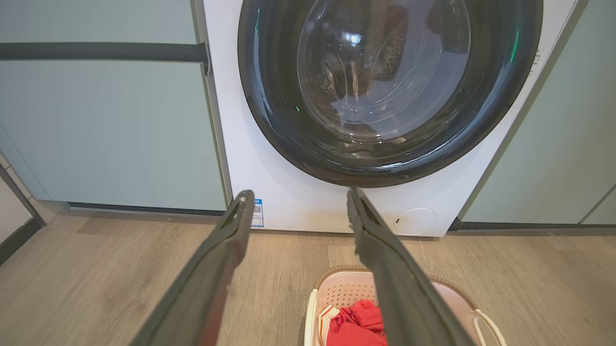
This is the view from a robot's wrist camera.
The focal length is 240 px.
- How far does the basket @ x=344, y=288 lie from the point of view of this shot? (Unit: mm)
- 476mm
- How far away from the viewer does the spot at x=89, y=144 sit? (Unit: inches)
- 20.5in
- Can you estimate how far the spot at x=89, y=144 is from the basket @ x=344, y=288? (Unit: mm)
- 648mm
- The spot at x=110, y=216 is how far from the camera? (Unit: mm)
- 724mm
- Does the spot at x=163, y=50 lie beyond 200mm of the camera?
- yes
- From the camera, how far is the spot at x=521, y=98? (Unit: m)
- 0.442m
